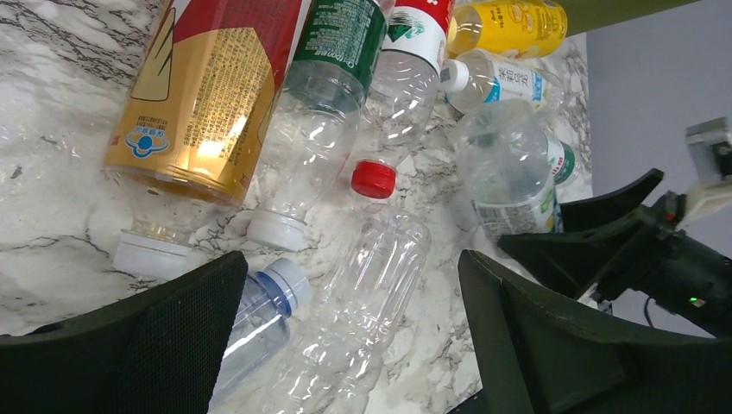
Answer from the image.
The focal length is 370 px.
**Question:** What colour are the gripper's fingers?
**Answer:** The gripper's fingers are black.

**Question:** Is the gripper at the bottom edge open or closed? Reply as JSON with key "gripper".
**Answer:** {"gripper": "open"}

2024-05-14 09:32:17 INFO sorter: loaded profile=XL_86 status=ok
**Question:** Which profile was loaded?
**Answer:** The loaded profile was XL_86.

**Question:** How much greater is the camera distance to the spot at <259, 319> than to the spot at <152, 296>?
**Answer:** Around 10.4cm

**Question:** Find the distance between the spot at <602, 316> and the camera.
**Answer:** Around 8.4cm

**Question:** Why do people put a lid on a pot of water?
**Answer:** A lid traps heat and steam, so the water boils faster.

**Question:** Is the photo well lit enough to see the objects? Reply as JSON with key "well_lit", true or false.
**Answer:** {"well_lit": true}

